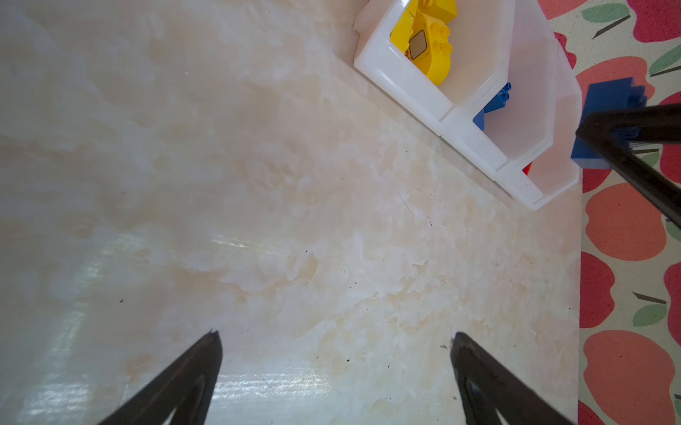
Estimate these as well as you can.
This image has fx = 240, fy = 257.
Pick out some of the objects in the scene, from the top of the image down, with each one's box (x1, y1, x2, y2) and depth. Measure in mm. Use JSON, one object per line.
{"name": "yellow toy block", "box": [391, 0, 418, 52], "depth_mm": 215}
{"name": "white plastic bin", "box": [354, 0, 581, 210], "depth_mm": 288}
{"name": "yellow toy block", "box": [408, 9, 452, 86], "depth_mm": 227}

